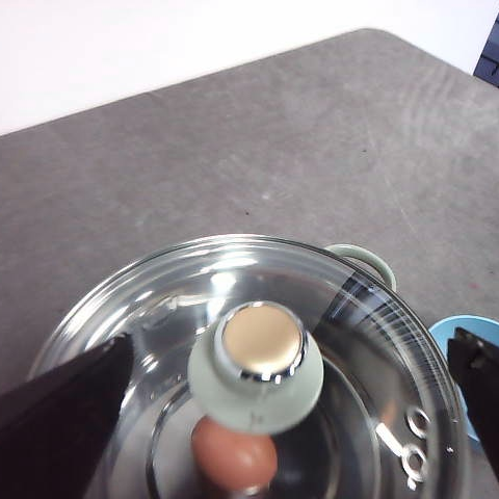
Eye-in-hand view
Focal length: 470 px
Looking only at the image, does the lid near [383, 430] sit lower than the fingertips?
yes
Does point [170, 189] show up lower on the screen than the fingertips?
no
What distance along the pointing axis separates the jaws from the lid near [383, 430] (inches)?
~5.7 in
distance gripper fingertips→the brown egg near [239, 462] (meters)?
~0.198 m
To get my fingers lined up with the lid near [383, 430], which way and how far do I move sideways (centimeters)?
6.2 cm right
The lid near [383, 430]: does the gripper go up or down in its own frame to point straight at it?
down
